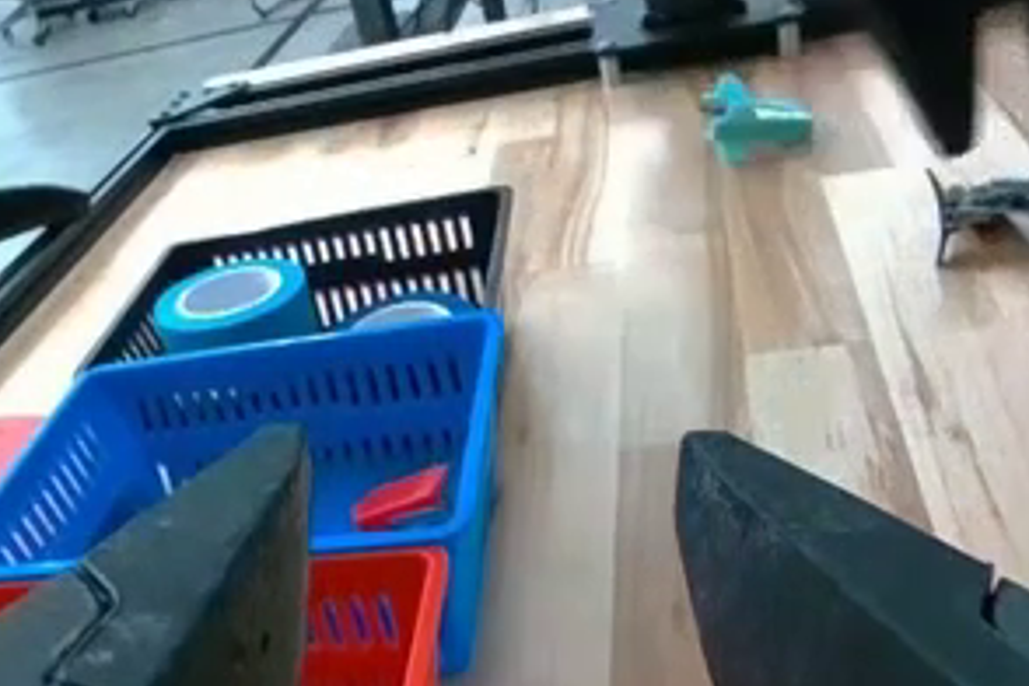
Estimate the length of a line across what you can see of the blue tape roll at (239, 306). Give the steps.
Actual size ≈ 6.1 cm
Edge pixels: (154, 318), (306, 293)
Apparent size = √((306 - 154)² + (318 - 293)²) = 154 px
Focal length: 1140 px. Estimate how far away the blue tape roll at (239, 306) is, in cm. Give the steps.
Distance from the camera = focal length × actual size / apparent size = 1140 × 6.1 / 154 = 45.2 cm
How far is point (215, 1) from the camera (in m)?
5.472
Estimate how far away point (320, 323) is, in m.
0.463
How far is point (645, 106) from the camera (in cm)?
68.4
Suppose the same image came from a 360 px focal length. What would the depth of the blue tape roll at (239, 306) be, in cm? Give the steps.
Distance from the camera = focal length × actual size / apparent size = 360 × 6.1 / 154 = 14.3 cm
